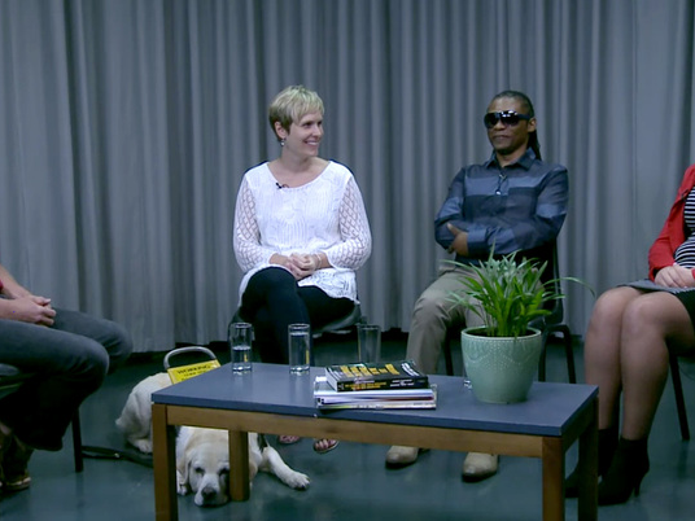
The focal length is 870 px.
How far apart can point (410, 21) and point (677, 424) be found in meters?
2.48

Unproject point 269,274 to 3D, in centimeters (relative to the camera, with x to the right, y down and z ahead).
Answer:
(-25, 4, 282)

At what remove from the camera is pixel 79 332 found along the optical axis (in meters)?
2.55

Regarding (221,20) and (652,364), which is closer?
(652,364)

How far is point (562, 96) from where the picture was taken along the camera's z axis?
4266 mm

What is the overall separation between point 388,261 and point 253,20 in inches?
56.5

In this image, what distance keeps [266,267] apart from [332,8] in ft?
7.24

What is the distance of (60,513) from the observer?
2270 millimetres

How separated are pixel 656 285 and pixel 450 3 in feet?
8.05

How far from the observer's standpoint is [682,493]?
91.8 inches

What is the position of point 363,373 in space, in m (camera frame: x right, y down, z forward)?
(0.03, 0.24, 1.88)

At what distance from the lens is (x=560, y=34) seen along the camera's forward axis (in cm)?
425

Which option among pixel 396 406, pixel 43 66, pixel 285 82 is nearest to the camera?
pixel 396 406

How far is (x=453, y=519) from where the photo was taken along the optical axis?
2.19 m

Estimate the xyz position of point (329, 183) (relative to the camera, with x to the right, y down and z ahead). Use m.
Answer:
(-0.06, -0.27, 3.02)

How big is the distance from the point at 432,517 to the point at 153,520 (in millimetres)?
710

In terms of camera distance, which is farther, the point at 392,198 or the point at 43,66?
the point at 392,198

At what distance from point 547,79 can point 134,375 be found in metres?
2.46

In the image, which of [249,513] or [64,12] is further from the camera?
[64,12]

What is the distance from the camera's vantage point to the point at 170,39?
4290 millimetres

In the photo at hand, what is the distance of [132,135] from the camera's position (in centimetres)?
413

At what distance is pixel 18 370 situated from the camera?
2.25 metres

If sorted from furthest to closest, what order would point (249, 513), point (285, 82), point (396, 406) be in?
point (285, 82), point (249, 513), point (396, 406)
